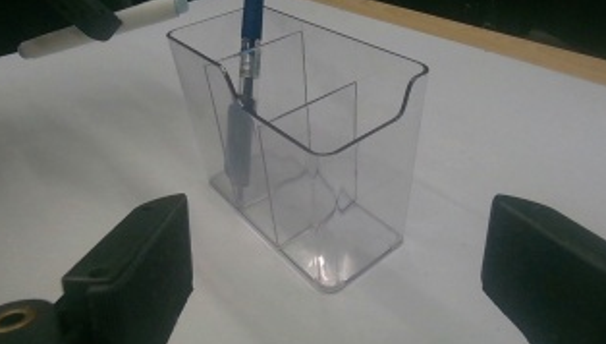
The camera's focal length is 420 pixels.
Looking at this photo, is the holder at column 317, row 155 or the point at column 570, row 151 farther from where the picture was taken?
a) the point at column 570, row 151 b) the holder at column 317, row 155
a
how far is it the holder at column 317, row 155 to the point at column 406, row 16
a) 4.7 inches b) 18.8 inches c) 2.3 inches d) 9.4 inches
b
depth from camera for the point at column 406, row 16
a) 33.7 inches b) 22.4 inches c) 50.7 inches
b
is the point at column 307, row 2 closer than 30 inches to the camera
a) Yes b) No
a
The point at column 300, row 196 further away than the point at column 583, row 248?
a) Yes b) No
a
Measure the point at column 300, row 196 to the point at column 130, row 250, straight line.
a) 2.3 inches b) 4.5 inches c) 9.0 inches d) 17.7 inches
b
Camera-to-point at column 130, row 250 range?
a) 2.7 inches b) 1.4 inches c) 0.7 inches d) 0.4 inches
a
